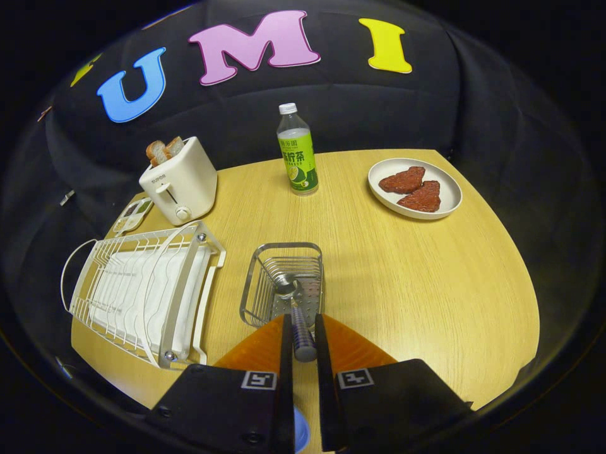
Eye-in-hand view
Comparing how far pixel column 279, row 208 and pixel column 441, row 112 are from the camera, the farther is pixel column 441, row 112.
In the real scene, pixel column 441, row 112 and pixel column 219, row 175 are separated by 801 millimetres, point to point.
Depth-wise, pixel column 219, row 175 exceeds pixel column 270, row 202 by 138 millimetres.
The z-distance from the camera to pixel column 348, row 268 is 273 millimetres.
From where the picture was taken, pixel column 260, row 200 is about 422 millimetres away.
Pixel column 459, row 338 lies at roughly 159 millimetres from the camera.
